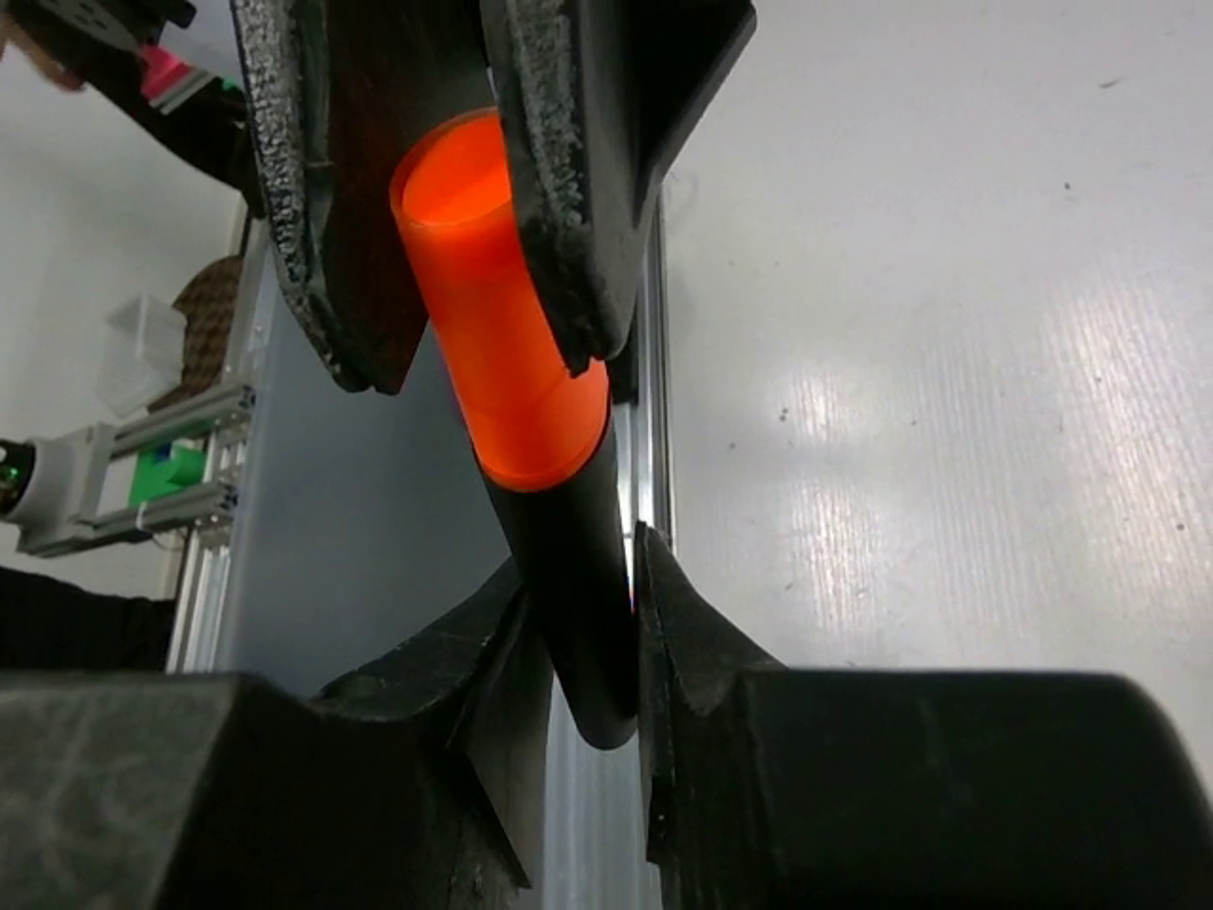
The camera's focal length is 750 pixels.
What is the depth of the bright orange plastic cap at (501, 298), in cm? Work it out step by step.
Actual span: about 4.0 cm
Opposite edges: (442, 128), (564, 479)
Span in pixels = sqrt((564 - 442)^2 + (479 - 128)^2) = 372 px
Depth = focal length * actual span / span in pixels = 750 * 4.0 / 372 = 8.1 cm
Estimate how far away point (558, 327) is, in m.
0.061
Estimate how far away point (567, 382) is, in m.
0.081
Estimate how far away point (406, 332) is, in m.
0.068
